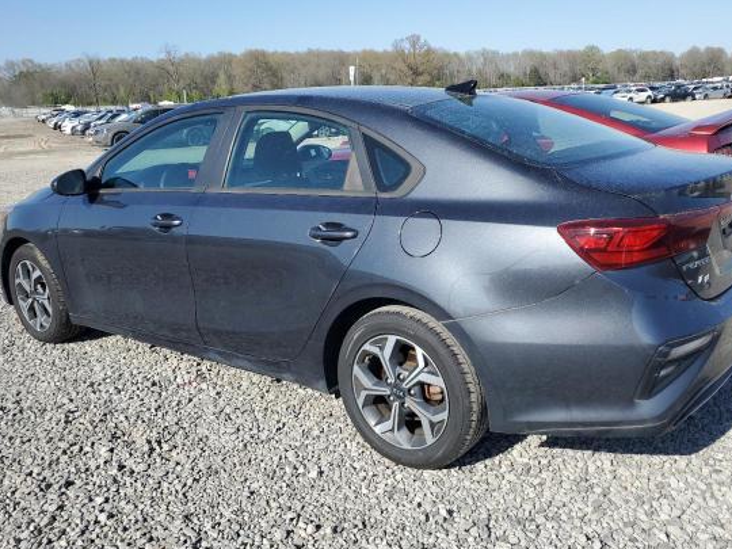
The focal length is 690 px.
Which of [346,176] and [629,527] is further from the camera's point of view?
[346,176]

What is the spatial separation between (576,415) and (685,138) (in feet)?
12.0

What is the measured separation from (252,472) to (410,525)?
32.1 inches

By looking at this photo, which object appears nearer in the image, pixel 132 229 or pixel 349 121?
pixel 349 121

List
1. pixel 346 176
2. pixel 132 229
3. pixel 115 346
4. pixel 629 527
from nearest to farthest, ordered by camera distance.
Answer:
1. pixel 629 527
2. pixel 346 176
3. pixel 132 229
4. pixel 115 346

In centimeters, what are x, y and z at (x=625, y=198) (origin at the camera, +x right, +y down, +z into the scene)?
(95, -28, 251)

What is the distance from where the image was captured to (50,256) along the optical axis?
4.54 meters

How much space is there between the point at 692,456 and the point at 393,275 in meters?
1.54

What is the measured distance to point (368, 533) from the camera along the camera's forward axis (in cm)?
264

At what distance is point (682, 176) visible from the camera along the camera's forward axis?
2739 millimetres

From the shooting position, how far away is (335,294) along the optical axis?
10.00ft

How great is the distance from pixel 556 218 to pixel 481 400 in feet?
2.60

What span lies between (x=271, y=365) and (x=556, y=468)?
144cm

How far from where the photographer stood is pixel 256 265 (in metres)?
3.33

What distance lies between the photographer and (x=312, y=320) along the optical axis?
318 centimetres

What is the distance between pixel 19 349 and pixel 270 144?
8.59 feet

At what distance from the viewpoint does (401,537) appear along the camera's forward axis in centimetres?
260

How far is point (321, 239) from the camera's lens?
307 centimetres

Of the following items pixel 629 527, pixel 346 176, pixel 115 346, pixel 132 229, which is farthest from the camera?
pixel 115 346

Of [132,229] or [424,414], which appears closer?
[424,414]

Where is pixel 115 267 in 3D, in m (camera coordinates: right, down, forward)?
(-1.46, -0.04, 4.07)

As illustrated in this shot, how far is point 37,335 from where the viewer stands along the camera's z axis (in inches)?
192

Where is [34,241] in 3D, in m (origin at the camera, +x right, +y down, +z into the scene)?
(-2.19, -0.22, 4.63)
